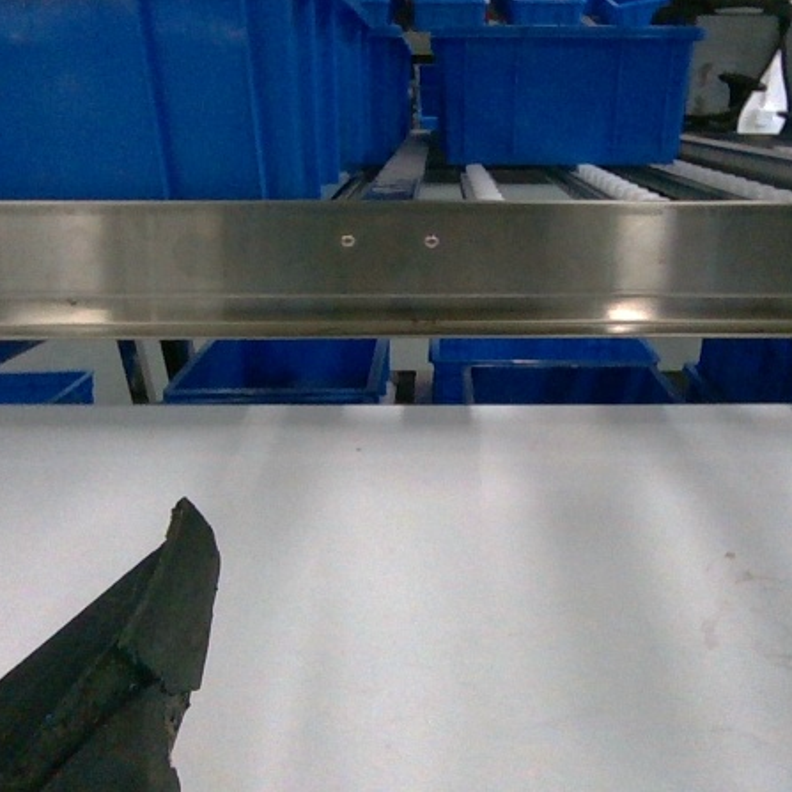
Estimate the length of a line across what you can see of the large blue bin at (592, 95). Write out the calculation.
True size ≈ 31.9 cm
Edge pixels: (443, 95), (684, 95)
Size in pixels = 684 - 443 = 241 px
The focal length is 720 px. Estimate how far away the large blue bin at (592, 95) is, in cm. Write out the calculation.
Distance = focal length · true size / size in pixels = 720 · 31.9 / 241 = 95.3 cm
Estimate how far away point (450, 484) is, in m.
0.511
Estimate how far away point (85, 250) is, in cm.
48.4
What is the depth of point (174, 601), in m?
0.083
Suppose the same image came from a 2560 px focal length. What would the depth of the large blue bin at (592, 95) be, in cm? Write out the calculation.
Distance = focal length · true size / size in pixels = 2560 · 31.9 / 241 = 338.9 cm
